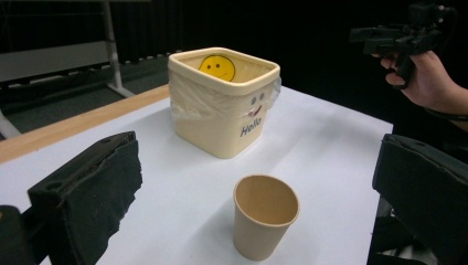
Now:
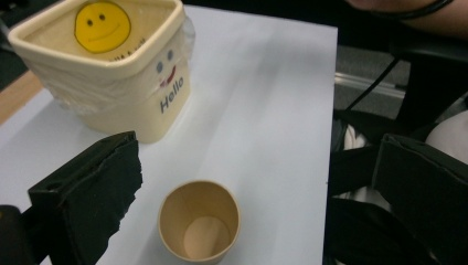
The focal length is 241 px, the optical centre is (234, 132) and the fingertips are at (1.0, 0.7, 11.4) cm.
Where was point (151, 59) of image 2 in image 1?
[252, 91]
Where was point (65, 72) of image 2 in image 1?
[194, 84]
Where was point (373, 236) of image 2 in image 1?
out of view
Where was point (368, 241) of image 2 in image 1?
out of view
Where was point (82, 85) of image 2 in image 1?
[200, 96]
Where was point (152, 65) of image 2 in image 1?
[251, 96]
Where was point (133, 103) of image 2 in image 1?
[228, 117]
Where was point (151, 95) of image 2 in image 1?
[241, 117]
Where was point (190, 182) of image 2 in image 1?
[262, 175]
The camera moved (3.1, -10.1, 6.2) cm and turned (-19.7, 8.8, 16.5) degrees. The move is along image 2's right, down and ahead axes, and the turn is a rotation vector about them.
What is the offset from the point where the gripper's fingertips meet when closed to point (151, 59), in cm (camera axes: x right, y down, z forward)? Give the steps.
Match in image 1: (252, 91)
Lens distortion: small
Without the rotation = (252, 91) rotated by (19.7, -8.8, -16.5) degrees = (188, -1)
Disparity in y = -1 - 59 = -60 px
Pixels from centre = -1 - 132 = -133 px
Depth = (focal length * move down - pixels from centre * move ahead) / disparity = (241 * (-10.1) - (-133) * 6.2) / (-60) = (-2434.1 - (-824.6)) / (-60) = -1609.5 / (-60) = 26.8 cm
Right of the camera = (x - centre x) * depth / focal length = (151 - 234) * 26.8 / 241 = -9.2 cm
Down from the camera = (y - centre y) * depth / focal length = (59 - 132) * 26.8 / 241 = -8.1 cm
From the fingertips = (right, down, depth) - fingertips = (-9.2, -8.1, 26.8) - (1.0, 0.7, 11.4) = (-10.2, -8.8, 15.4) cm
Between the fingers? no
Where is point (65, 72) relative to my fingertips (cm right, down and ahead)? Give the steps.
Match in image 1: (194, 84)
Lens distortion: small
Without the rotation = (194, 84) rotated by (19.7, -8.8, -16.5) degrees = (119, 7)
Disparity in y = 7 - 72 = -65 px
Pixels from centre = 7 - 132 = -125 px
Depth = (focal length * move down - pixels from centre * move ahead) / disparity = (241 * (-10.1) - (-125) * 6.2) / (-65) = (-2434.1 - (-775)) / (-65) = -1659.1 / (-65) = 25.5 cm
Right of the camera ≈ -18.1 cm
Down from the camera ≈ -6.5 cm
From the fingertips = (right, down, depth) - fingertips = (-18.1, -6.5, 25.5) - (1.0, 0.7, 11.4) = (-19.1, -7.2, 14.1) cm
Between the fingers? no
